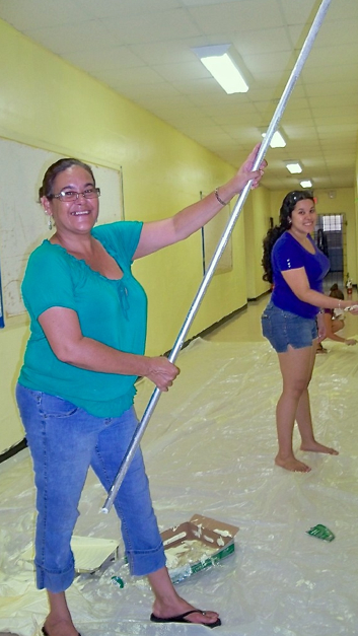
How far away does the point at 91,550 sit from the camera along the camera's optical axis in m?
2.10

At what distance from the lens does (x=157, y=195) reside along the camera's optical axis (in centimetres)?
582

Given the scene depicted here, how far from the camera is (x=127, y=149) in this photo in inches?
198

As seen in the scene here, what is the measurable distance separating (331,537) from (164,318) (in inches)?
152

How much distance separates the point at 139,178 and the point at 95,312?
4074mm

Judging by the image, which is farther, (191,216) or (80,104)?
(80,104)

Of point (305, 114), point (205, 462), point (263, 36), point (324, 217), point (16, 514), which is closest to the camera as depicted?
point (16, 514)

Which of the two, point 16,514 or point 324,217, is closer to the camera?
point 16,514

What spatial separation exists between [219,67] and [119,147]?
105 centimetres

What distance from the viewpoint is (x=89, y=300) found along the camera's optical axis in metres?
1.43

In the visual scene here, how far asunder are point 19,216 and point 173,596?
7.59 ft

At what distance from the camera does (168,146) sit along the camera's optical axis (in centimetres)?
631

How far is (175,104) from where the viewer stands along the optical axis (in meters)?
5.49

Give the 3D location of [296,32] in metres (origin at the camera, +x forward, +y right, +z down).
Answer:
(3.81, 0.77, -1.86)

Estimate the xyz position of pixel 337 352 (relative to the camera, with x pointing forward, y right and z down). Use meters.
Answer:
(5.45, 1.48, 0.32)

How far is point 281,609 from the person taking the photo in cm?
177

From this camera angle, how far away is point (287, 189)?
13.8 m

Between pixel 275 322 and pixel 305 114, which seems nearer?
pixel 275 322

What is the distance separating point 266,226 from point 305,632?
1213 centimetres

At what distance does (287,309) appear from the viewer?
8.76ft

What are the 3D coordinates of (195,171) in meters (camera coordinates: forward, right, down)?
(7.37, 0.21, -1.85)

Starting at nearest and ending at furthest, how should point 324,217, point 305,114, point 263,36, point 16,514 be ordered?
point 16,514 < point 263,36 < point 305,114 < point 324,217

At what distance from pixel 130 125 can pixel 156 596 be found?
14.0 ft
